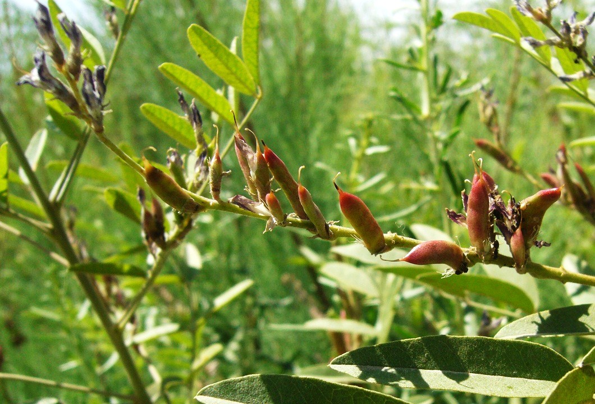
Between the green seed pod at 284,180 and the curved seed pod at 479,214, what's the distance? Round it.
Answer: roughly 3 centimeters
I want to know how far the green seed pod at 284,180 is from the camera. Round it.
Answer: roughly 14 centimeters
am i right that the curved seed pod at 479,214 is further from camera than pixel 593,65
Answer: nope
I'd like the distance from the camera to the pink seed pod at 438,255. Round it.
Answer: roughly 13 centimeters
